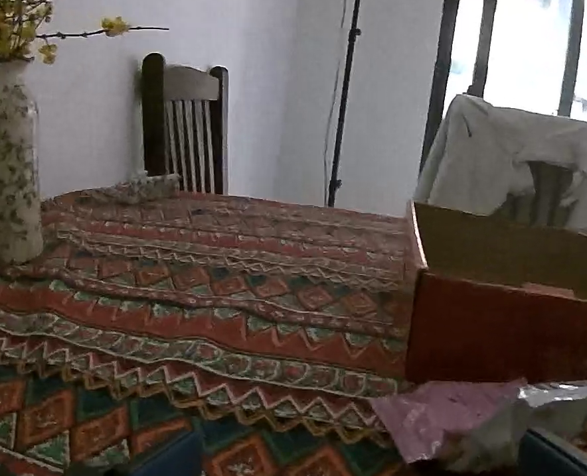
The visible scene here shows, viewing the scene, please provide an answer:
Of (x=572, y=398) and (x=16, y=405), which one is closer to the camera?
(x=572, y=398)

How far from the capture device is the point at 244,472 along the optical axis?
201mm

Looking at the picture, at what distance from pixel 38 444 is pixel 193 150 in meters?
0.929

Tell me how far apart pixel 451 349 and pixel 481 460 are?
0.093 m

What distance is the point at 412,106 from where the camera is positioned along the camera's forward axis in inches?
75.81

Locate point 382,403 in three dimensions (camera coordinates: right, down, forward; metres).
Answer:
(0.047, 0.089, 0.255)

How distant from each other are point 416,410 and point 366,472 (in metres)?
0.045

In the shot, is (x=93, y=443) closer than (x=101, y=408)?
Yes

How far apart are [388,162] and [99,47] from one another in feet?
4.663

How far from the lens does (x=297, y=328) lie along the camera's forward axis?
1.129ft

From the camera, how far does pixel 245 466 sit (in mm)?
205

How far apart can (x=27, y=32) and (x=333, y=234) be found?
414 mm

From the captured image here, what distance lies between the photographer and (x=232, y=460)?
208mm

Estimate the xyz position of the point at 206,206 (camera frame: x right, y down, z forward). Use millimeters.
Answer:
(-121, -45, 683)

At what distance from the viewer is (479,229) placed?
0.470 m

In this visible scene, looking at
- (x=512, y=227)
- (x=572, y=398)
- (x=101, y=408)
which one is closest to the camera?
(x=572, y=398)

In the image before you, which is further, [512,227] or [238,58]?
[238,58]

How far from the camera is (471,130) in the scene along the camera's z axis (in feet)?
3.923

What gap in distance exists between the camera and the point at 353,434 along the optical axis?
0.232 m

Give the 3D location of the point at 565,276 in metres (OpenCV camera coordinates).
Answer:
(0.279, 0.034, 0.458)

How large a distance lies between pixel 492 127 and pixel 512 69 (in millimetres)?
1003

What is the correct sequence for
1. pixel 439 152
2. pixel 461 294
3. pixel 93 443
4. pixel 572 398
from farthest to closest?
pixel 439 152, pixel 461 294, pixel 93 443, pixel 572 398

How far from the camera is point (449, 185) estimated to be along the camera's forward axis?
48.03 inches
